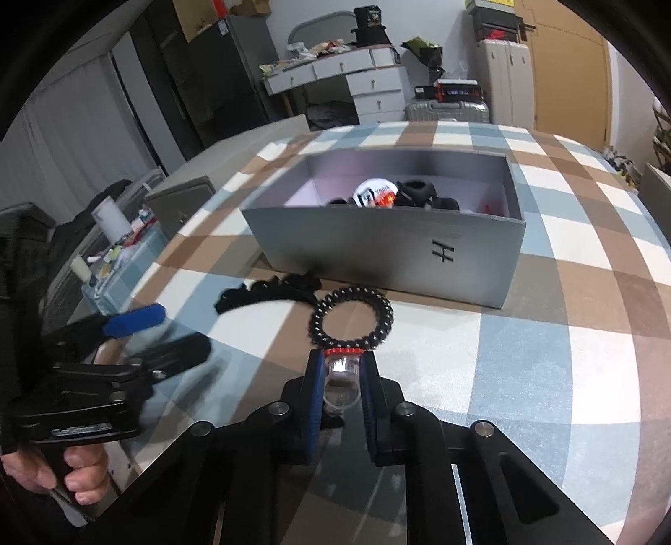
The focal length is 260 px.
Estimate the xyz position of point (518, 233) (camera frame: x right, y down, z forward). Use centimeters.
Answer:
(8.3, -2.8, 10.0)

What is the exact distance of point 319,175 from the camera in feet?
0.77

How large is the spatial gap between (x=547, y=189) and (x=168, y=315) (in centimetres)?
43.6

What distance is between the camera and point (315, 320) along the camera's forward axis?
6.50 inches

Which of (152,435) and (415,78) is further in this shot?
(415,78)

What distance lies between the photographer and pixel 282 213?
0.16 meters

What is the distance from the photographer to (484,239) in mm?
112

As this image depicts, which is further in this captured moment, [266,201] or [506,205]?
[266,201]

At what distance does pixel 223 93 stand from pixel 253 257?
217.0cm

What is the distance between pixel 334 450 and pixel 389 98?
177.0 centimetres

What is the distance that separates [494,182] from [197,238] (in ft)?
1.18

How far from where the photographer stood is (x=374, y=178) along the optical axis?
0.21 meters

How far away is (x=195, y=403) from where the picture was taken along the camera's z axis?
0.15m

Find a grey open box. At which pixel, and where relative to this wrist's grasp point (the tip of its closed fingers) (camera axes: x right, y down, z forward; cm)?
(378, 247), offset (1.9, -6.2, 1.9)

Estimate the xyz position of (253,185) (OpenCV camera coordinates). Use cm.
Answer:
(-15.1, -17.8, 39.1)

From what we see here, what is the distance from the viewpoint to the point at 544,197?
0.658 ft

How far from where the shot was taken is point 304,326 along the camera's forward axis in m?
0.17

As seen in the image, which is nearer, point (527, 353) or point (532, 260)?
point (527, 353)

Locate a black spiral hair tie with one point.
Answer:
(351,318)
